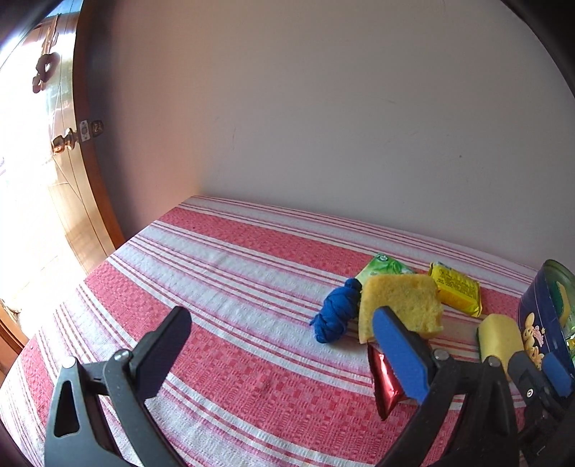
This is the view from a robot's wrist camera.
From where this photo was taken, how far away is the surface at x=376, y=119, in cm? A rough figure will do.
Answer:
24 cm.
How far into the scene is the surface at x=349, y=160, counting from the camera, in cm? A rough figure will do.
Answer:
29 cm.
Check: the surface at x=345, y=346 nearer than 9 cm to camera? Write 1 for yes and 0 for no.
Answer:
0
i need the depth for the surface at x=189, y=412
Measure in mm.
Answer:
113 mm.
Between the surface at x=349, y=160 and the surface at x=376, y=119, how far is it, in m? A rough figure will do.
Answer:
0.07 m.
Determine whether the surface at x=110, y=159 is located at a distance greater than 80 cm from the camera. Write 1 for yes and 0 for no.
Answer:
0
